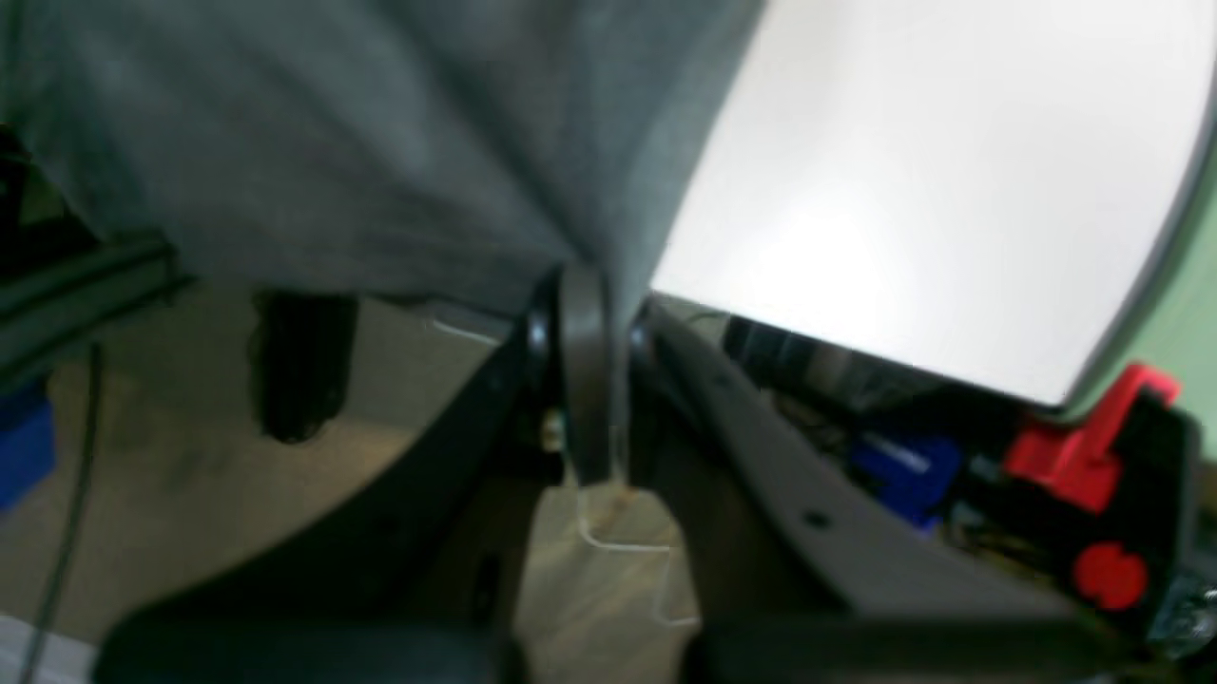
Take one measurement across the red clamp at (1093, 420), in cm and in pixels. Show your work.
Actual span: about 5.4 cm
Edges: (1049, 492), (1129, 365)
Apparent span = sqrt((1129 - 1049)^2 + (492 - 365)^2) = 150 px
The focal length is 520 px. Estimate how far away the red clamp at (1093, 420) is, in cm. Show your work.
Depth = focal length * actual span / apparent span = 520 * 5.4 / 150 = 18.7 cm
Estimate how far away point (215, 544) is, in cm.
91.9
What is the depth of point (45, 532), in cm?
85.4
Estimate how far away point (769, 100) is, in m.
0.13
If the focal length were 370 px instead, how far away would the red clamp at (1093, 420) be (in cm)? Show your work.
Depth = focal length * actual span / apparent span = 370 * 5.4 / 150 = 13.3 cm
